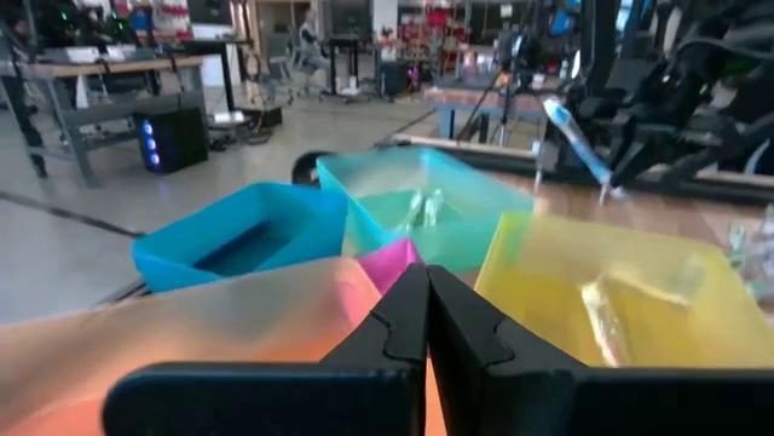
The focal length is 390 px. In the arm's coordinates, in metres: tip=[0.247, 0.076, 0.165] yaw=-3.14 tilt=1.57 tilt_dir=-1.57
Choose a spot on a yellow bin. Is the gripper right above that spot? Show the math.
Yellow bin: pixel (633, 297)
Spot straight below the gripper: below the picture
Offset right in the picture ~ 0.263 m
Offset up in the picture ~ 0.280 m
Picture right, in the arm's axes = (cos(yaw), sin(yaw)) = (cos(-3.14), sin(-3.14)) = (-1.000, -0.002)
Picture up, in the arm's axes = (-sin(yaw), cos(yaw)) = (0.002, -1.000)
Move = offset right * picture right + offset up * picture up = 0.263 * (-1.000, -0.002) + 0.280 * (0.002, -1.000) = (-0.262, -0.281) m
Target = tip + move = (0.247, 0.076) + (-0.262, -0.281) = (-0.015, -0.205) m
Length of the move = sqrt((-0.262)**2 + (-0.281)**2) = 0.384 m
Lined up (within 0.02 m)? 0.384 >= 0.02, so no
